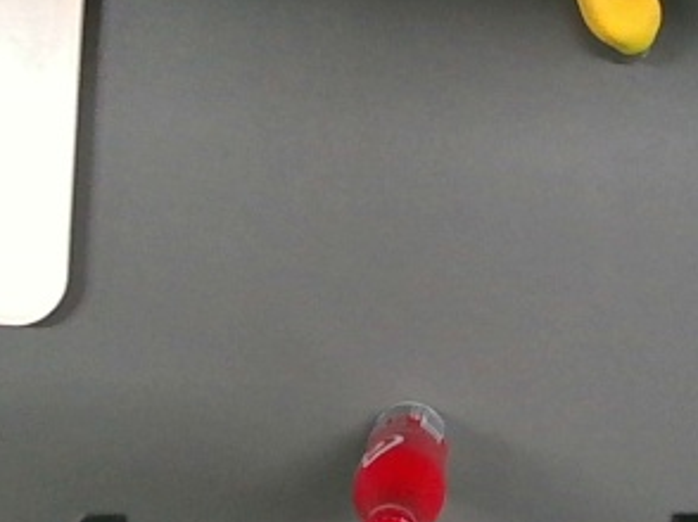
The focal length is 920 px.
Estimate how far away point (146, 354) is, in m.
0.619
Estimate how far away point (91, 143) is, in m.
0.614
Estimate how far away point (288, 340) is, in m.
0.619
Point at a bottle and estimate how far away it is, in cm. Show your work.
Location: (402, 470)
Edge pixels: (354, 486), (444, 490)
Apparent size = √((444 − 354)² + (490 − 486)²) = 90 px
Actual size ≈ 4.9 cm
Depth = focal length × actual size / apparent size = 920 × 4.9 / 90 = 50.1 cm
